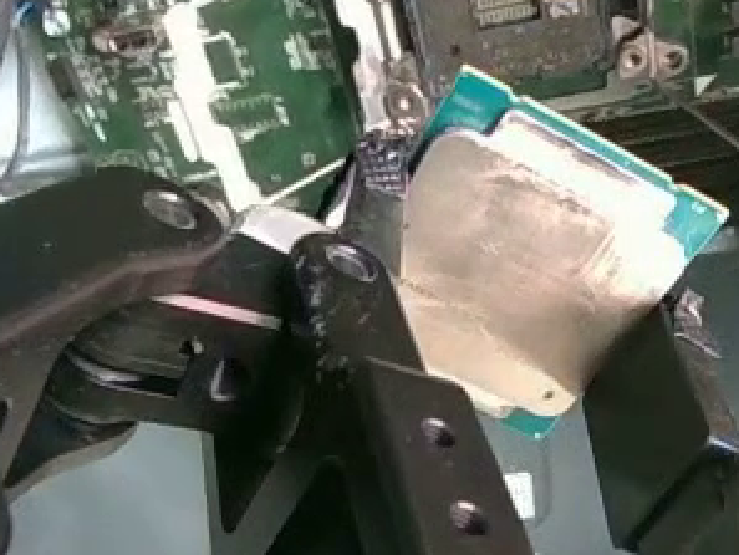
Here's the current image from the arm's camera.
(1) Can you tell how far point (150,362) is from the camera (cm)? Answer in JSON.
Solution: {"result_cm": 10.5}
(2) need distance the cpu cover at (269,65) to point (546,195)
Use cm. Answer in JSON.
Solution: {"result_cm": 19.1}
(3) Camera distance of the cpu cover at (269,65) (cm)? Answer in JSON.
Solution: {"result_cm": 31.2}
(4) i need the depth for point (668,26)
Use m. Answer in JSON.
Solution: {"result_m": 0.293}
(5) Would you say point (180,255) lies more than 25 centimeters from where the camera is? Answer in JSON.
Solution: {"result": false}
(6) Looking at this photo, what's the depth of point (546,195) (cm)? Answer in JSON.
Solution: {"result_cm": 13.7}
